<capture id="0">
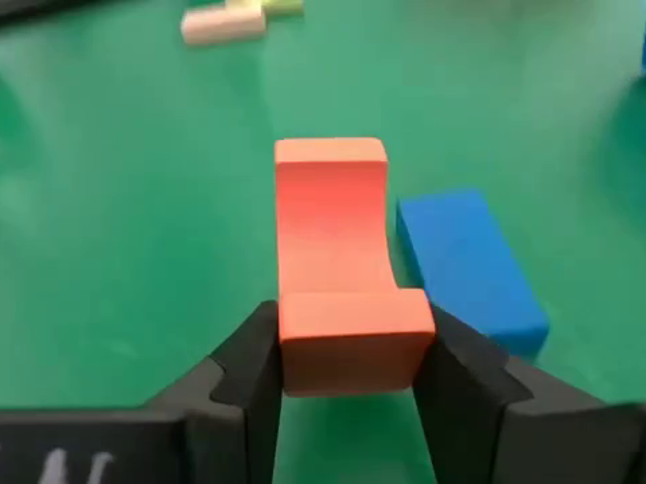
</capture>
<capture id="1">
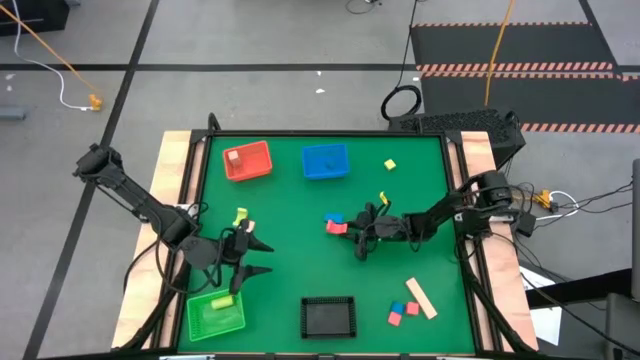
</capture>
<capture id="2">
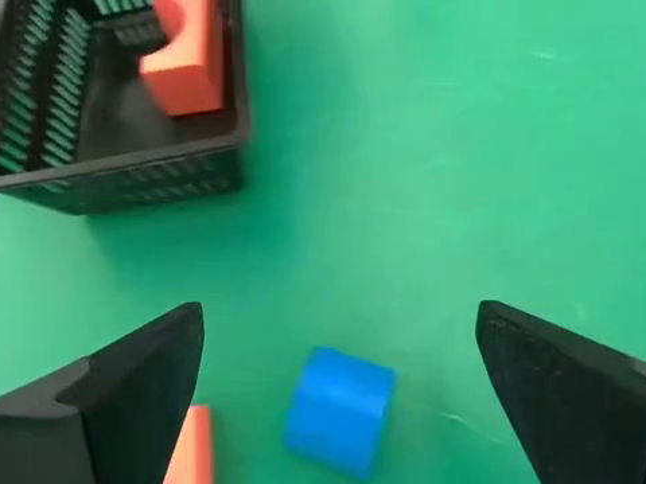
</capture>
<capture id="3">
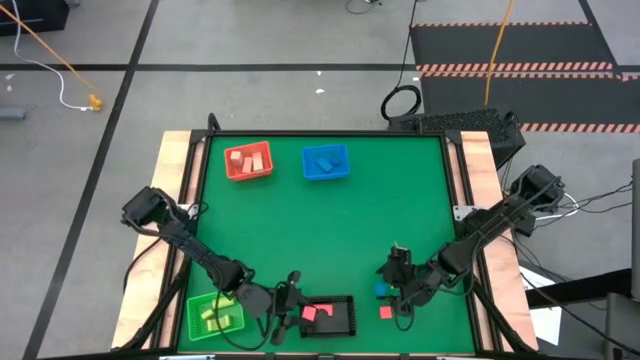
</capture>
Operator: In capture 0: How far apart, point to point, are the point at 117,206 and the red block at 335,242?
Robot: 0.132 m
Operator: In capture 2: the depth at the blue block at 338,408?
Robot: Roughly 0.142 m.
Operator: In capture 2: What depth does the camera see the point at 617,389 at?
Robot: Maybe 0.067 m.
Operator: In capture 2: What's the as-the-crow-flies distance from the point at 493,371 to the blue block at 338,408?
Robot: Best guess: 0.059 m.
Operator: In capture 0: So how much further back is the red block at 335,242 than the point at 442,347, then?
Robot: 0.033 m, approximately.
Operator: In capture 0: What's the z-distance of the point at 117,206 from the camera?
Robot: It's 0.198 m away.
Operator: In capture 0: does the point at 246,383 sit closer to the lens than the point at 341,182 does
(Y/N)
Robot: Y
